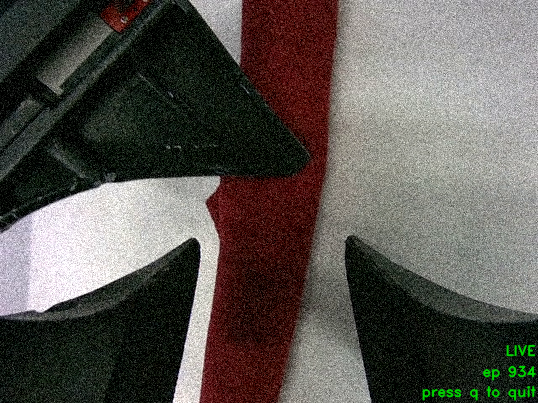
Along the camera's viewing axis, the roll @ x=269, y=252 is 15.1 cm out.
